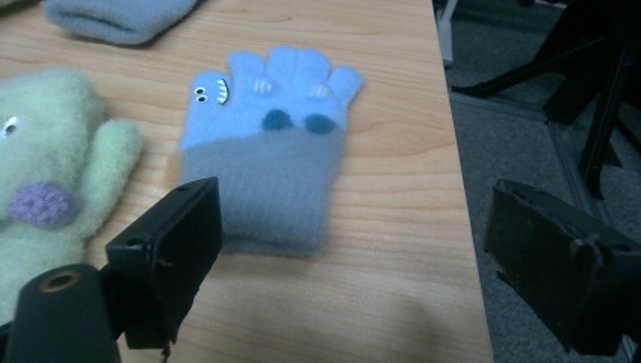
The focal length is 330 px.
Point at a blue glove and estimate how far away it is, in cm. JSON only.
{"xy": [268, 152], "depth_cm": 13.4}
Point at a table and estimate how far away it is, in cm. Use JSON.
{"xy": [393, 295], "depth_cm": 11.6}
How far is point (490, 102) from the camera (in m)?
1.211
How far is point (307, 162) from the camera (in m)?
0.133
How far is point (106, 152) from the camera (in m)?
0.126
